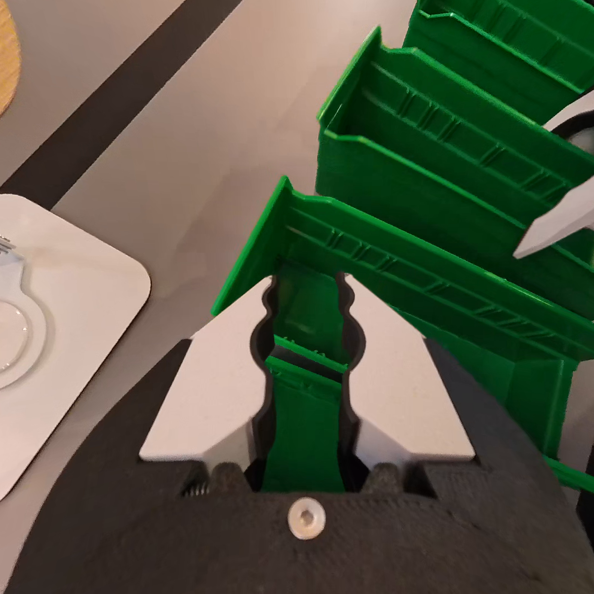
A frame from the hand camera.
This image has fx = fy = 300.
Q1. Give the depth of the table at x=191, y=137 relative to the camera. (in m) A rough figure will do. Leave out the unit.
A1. 0.32

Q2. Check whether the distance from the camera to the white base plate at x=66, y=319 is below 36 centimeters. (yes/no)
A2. Yes.

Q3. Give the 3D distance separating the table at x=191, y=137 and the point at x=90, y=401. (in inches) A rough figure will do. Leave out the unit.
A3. 11

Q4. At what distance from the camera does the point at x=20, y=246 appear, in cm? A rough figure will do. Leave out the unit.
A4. 28

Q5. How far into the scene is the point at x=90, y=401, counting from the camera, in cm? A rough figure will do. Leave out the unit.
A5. 25

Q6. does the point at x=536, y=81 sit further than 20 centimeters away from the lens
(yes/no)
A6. Yes.

